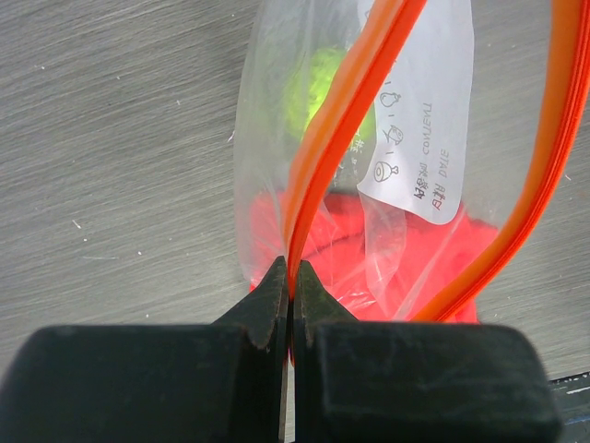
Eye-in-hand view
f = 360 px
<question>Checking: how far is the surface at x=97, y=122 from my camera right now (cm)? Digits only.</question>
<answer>33.1</answer>
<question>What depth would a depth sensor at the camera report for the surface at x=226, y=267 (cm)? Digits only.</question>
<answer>37.4</answer>
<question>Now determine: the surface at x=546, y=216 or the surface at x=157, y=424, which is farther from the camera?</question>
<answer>surface at x=546, y=216</answer>
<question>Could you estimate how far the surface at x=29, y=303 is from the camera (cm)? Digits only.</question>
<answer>38.7</answer>
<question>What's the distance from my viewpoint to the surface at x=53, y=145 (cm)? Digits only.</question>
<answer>33.7</answer>
